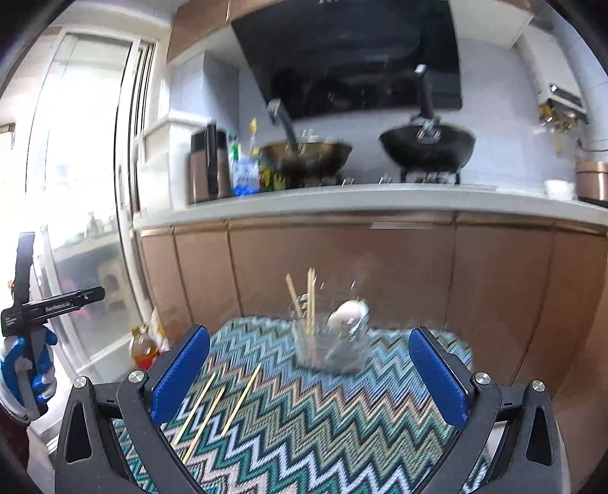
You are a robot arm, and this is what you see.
If you measured straight from the spot at pixel 469,146 to the spot at pixel 164,313 with a ruler, what would you get?
1) 226.3 centimetres
2) 73.6 centimetres
3) 42.0 centimetres
4) 129.0 centimetres
Answer: 4
Let me know how far beyond the spot at pixel 429,436 the spot at pixel 472,266 sits along the viewing direction.
1) 18.9 centimetres
2) 27.5 centimetres
Answer: 1
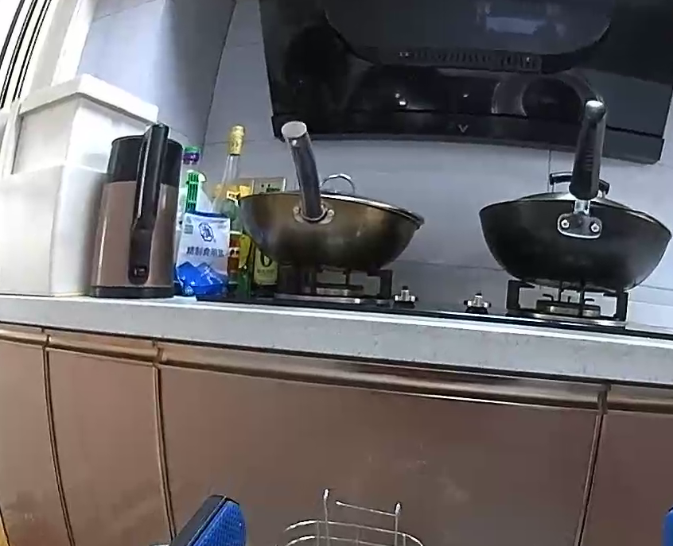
If you measured straight from the spot at pixel 423,462 to the spot at pixel 385,198 with a ruler, what would you get?
1) 144.0 centimetres
2) 18.5 centimetres
3) 72.7 centimetres
4) 36.7 centimetres
Answer: 3
Let me know how far beyond the spot at pixel 226,372 the spot at pixel 391,175 sits along the viewing direction.
1) 90.1 centimetres
2) 53.4 centimetres
Answer: 2
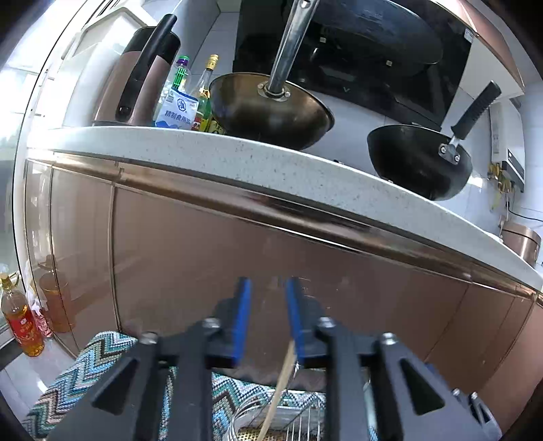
If you measured straight from the spot at pixel 289,274 to the spot at pixel 236,133 with a ruler, what would you get?
1) 18.3 centimetres
2) 38.2 centimetres
3) 79.7 centimetres
4) 8.7 centimetres
Answer: 2
Let me know how far beyond the spot at pixel 396,381 the spot at pixel 314,248 sits along the viewing direction.
1) 17.4 centimetres
2) 9.3 centimetres
3) 5.0 centimetres
Answer: 1
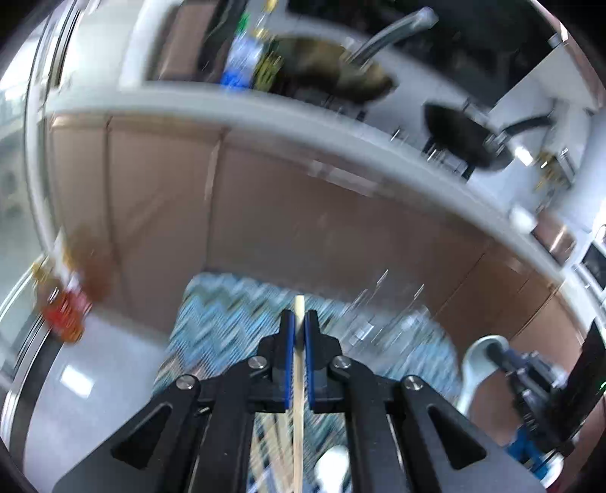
If you measured straight from the spot at pixel 188,352 to the spot at pixel 335,191 with a ruler, what would you get?
1) 16.0 centimetres
2) 148.8 centimetres
3) 70.8 centimetres
4) 33.7 centimetres
Answer: 4
Let me know how far beyond the spot at pixel 335,191 the spot at pixel 185,242 sits along the viewing direction.
1) 32.8 centimetres
2) 12.2 centimetres
3) 20.0 centimetres
4) 7.5 centimetres
Answer: 4
